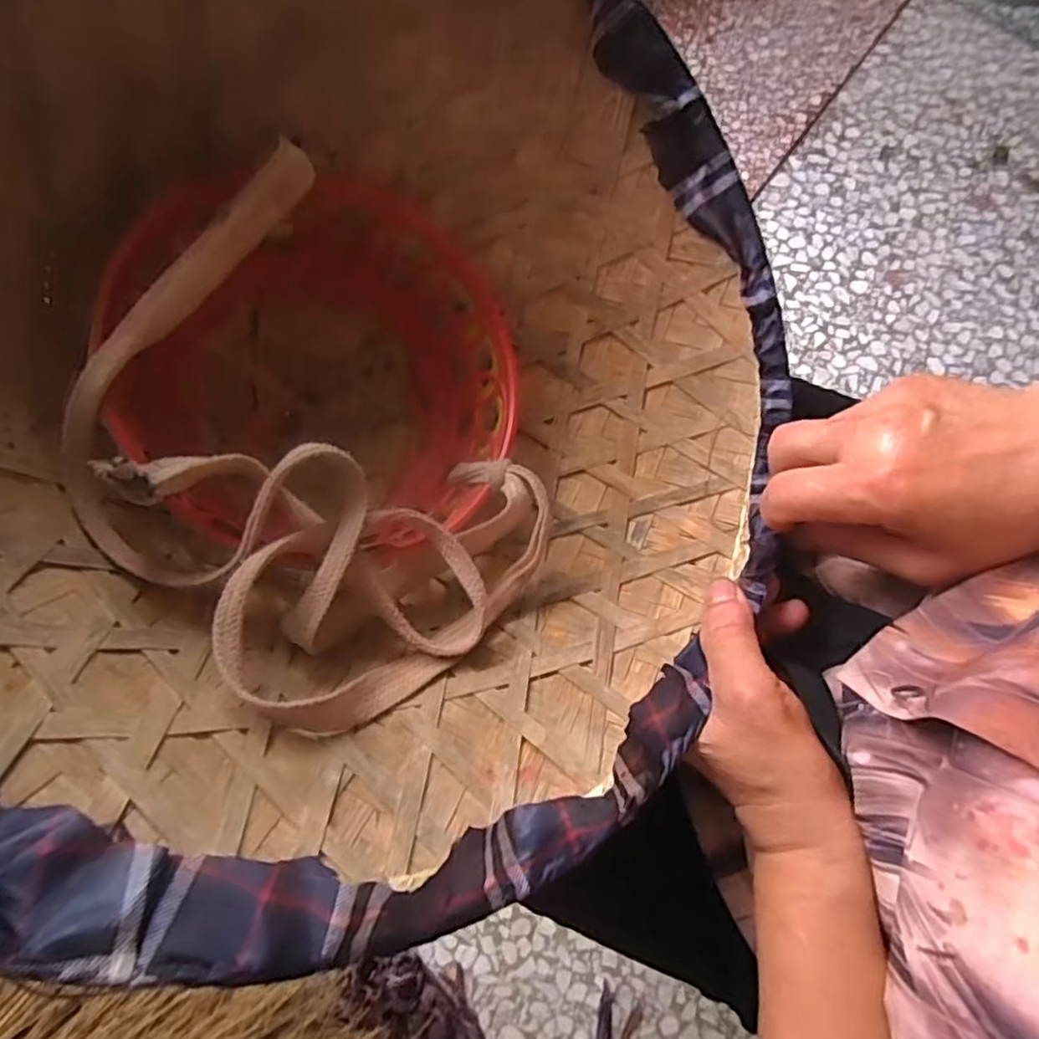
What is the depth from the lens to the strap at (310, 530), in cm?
29.6
